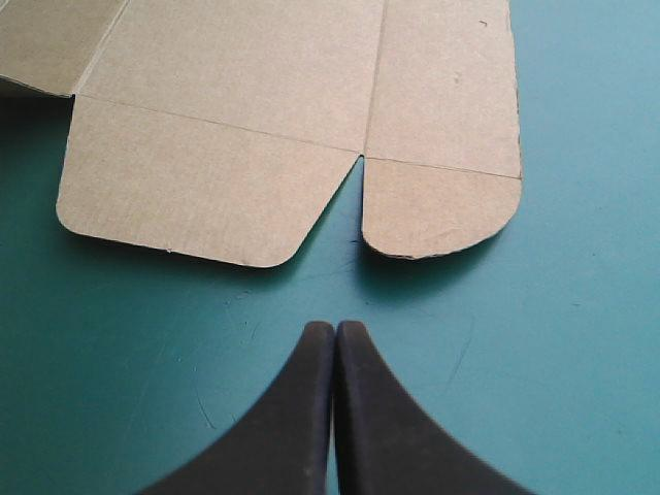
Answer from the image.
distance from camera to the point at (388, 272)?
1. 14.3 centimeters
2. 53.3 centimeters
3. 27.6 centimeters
3.

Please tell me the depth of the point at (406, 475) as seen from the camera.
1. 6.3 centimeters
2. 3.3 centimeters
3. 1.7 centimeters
1.

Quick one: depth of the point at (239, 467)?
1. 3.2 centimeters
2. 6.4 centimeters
2.

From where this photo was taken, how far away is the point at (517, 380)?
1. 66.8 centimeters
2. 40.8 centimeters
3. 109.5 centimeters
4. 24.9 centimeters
4.

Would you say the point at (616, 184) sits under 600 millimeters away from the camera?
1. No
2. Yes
2.

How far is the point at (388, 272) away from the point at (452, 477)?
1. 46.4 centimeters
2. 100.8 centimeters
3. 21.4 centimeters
3.

